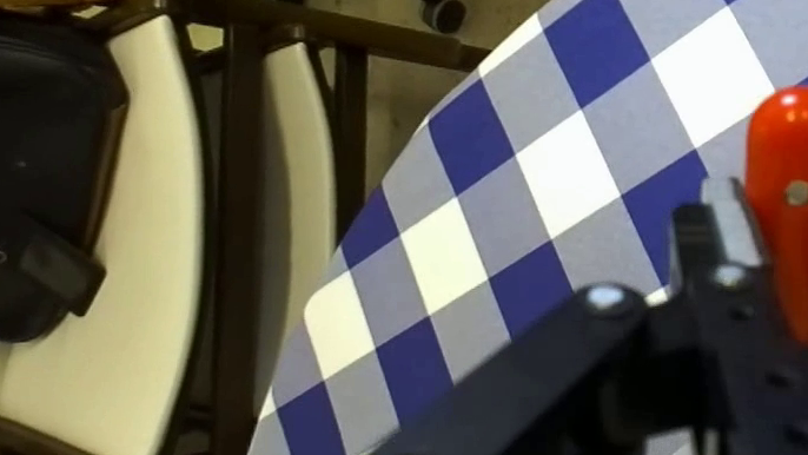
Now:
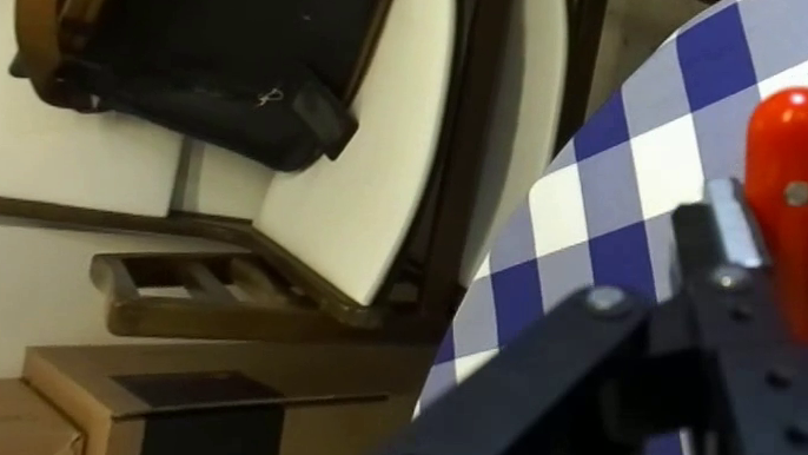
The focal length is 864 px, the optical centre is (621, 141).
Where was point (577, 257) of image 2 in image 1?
[367, 370]
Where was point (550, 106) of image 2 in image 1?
[324, 207]
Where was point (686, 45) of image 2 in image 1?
[438, 129]
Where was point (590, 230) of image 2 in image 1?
[375, 338]
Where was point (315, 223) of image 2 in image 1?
[69, 392]
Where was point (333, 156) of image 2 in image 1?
[81, 311]
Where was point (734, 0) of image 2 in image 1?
[478, 77]
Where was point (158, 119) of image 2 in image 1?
out of view
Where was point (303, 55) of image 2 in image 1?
[23, 207]
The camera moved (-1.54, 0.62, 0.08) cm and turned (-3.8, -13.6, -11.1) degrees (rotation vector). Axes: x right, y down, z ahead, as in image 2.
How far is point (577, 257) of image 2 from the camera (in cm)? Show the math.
In image 1: (367, 370)
Lens distortion: small
Corrected for the turn = (367, 370) rotated by (3.8, 13.6, 11.1) degrees = (549, 270)
Disparity in x = 549 - 577 = -28 px
Pixels from centre = 549 - 621 = -72 px
Depth = (focal length * move right - pixels from centre * move ahead) / disparity = (864 * (-1.54) - (-72) * 0.08) / (-28) = (-1330.56 - (-5.76)) / (-28) = -1324.8 / (-28) = 47.3 cm
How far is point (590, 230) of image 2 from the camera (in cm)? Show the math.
In image 1: (375, 338)
Lens distortion: small
Corrected for the turn = (375, 338) rotated by (3.8, 13.6, 11.1) degrees = (561, 243)
Disparity in x = 561 - 590 = -29 px
Pixels from centre = 561 - 621 = -60 px
Depth = (focal length * move right - pixels from centre * move ahead) / disparity = (864 * (-1.54) - (-60) * 0.08) / (-29) = (-1330.56 - (-4.8)) / (-29) = -1325.76 / (-29) = 45.7 cm
